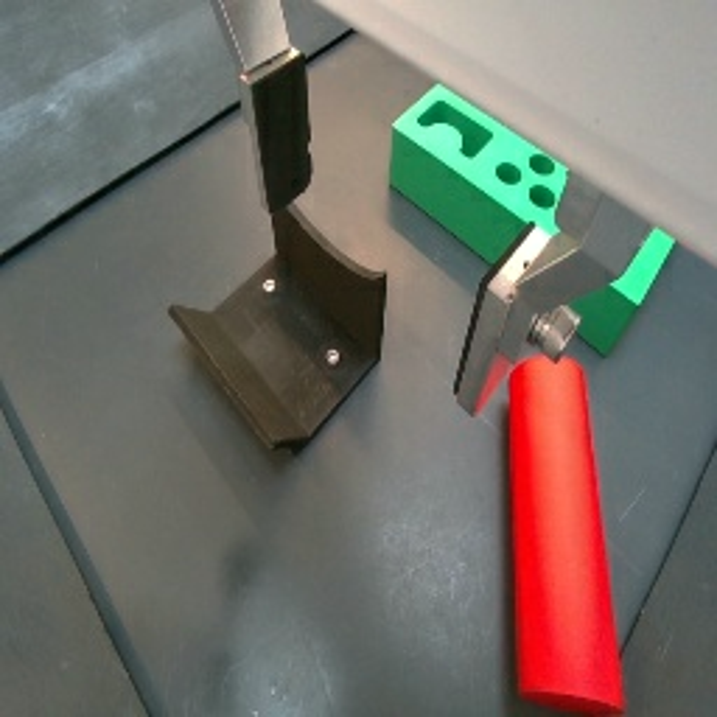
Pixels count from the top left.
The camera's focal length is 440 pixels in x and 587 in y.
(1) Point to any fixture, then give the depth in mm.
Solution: x=281, y=337, 345 mm
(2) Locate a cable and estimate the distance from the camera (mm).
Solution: Not visible.
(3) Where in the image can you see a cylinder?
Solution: x=558, y=533
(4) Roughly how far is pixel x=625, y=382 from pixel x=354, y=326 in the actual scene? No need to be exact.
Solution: 213 mm.
